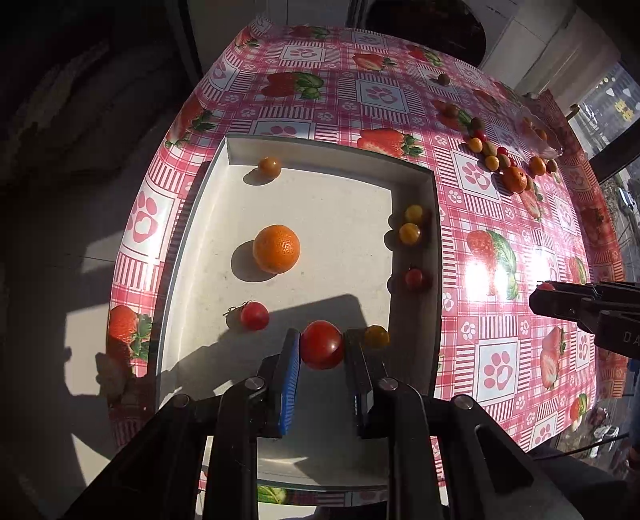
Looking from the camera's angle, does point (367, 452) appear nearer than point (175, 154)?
Yes

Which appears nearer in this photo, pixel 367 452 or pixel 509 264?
pixel 367 452

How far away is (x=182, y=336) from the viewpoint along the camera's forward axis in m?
0.183

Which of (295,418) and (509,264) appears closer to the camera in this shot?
(295,418)

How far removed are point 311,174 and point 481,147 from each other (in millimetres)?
250

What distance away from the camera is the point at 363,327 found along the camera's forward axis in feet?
0.661

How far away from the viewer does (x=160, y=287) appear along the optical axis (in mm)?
188

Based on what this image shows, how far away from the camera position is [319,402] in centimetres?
18.2

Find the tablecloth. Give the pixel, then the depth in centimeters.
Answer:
(472,176), 26.5 centimeters

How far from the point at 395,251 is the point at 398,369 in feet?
0.348

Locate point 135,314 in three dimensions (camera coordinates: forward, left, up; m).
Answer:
(0.168, 0.163, -0.036)

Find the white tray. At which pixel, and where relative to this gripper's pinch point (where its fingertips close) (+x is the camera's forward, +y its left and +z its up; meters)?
(437, 223), offset (0.070, -0.103, 0.079)

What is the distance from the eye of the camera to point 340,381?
7.41 inches

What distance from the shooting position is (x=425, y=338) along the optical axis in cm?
19.0

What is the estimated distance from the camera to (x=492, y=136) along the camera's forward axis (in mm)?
300

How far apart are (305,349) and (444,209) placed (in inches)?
8.70

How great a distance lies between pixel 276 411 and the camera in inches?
2.71

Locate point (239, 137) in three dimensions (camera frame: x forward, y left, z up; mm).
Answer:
(202, 80, 130)

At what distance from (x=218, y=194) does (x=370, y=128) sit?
0.640 ft
